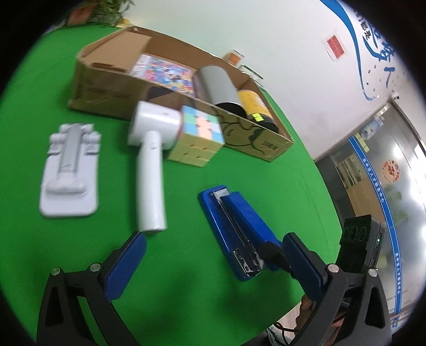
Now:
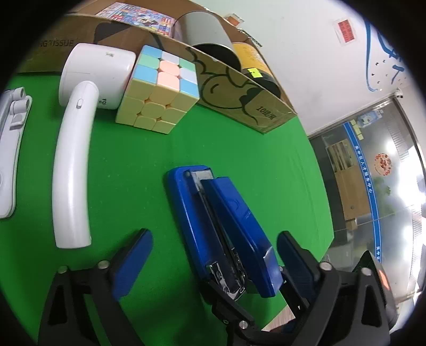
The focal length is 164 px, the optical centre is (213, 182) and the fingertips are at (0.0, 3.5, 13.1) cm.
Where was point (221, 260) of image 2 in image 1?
[241, 247]
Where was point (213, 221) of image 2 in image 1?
[233, 223]
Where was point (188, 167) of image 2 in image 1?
[212, 189]
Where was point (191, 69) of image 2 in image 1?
[216, 122]
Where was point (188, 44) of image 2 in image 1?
[212, 103]
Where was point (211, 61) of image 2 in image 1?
[227, 114]
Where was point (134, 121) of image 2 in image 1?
[181, 158]
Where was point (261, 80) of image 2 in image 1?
[263, 122]
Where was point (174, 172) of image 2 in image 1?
[203, 192]
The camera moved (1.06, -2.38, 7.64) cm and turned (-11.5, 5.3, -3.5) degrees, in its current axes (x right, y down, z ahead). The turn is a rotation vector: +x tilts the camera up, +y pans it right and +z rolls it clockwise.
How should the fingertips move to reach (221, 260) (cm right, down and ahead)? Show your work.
Match in image 1: (241, 247)
Lens distortion: small
With the camera's turn undone = (241, 247) rotated by (11.5, -5.3, 3.5) degrees = (222, 212)
Parallax in y = 212 − 260 = -48 px
Pixels from centre = 212 − 182 = 30 px
Depth = (focal length × move down − pixels from centre × move ahead) ÷ parallax = (164 × (-2.38) − 30 × 7.64) ÷ (-48) = (-390.32 − 229.2) ÷ (-48) = -619.52 ÷ (-48) = 12.9 cm
Right of the camera ≈ 0.7 cm
Down from the camera ≈ 6.6 cm
Offset = (right, down, depth) − fingertips = (0.7, 6.6, 12.9) − (0.0, 3.5, 13.1) = (0.7, 3.1, -0.2) cm
Between the fingers? no
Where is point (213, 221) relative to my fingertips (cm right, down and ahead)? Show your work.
Match in image 1: (233, 223)
Lens distortion: small
With the camera's turn undone = (233, 223) rotated by (11.5, -5.3, 3.5) degrees = (216, 190)
Parallax in y = 190 − 221 = -31 px
Pixels from centre = 190 − 182 = 8 px
Depth = (focal length × move down − pixels from centre × move ahead) ÷ parallax = (164 × (-2.38) − 8 × 7.64) ÷ (-31) = (-390.32 − 61.12) ÷ (-31) = -451.44 ÷ (-31) = 14.6 cm
Right of the camera = (x − centre x) × depth ÷ focal length = (213 − 213) × 14.6 ÷ 164 = 0.0 cm
Down from the camera = (y − centre y) × depth ÷ focal length = (221 − 182) × 14.6 ÷ 164 = 3.5 cm
Offset = (right, down, depth) − fingertips = (0.0, 3.5, 14.6) − (0.0, 3.5, 13.1) = (0.0, 0.0, 1.5) cm
Between the fingers? maybe
